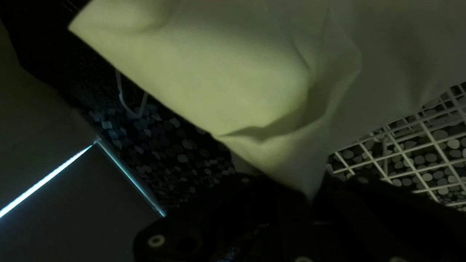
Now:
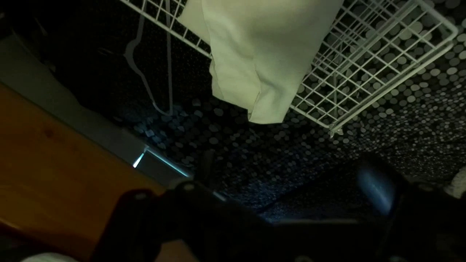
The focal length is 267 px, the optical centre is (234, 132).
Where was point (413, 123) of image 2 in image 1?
hidden
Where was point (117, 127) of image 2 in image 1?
[67, 106]
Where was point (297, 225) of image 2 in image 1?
on the gripper
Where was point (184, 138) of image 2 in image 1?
[147, 145]
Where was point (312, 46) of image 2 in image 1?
moved
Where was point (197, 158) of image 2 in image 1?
[155, 171]
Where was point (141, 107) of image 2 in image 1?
[101, 95]
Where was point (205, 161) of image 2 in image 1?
on the gripper
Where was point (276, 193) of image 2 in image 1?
hidden
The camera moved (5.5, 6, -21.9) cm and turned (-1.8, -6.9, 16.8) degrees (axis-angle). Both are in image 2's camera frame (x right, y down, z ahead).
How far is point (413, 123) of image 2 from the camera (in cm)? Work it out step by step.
Same point in image 1: hidden, so can't triangulate
Depth ~ 83.8 cm
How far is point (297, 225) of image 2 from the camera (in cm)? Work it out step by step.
Same point in image 1: it moves with the camera, so can't triangulate
Depth ~ 9.1 cm
